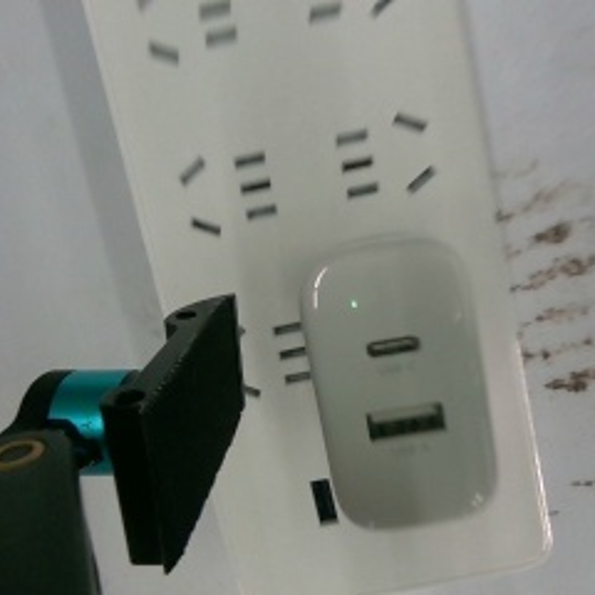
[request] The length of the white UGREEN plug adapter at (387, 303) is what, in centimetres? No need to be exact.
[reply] 7cm
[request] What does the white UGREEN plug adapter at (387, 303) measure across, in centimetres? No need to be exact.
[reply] 4cm
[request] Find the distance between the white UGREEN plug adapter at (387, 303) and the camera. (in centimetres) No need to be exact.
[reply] 13cm
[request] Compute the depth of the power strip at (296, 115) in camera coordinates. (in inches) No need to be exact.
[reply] 5in
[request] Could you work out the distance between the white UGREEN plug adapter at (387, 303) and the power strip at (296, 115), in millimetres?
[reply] 50mm
